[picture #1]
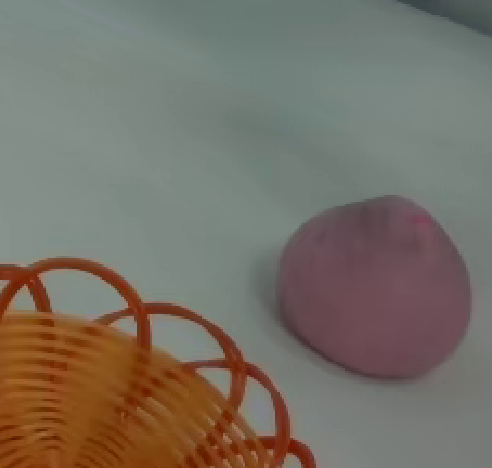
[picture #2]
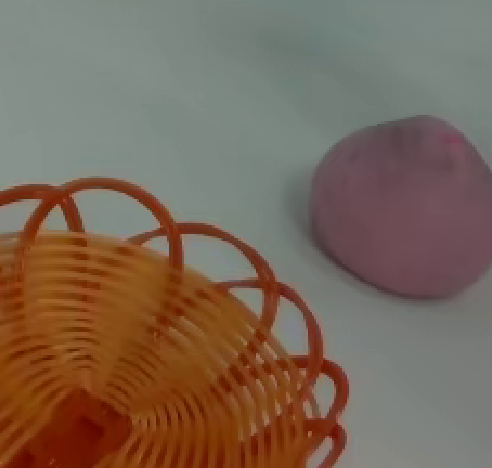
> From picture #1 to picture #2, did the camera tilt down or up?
Down
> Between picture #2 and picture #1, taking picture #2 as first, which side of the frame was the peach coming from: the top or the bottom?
The top
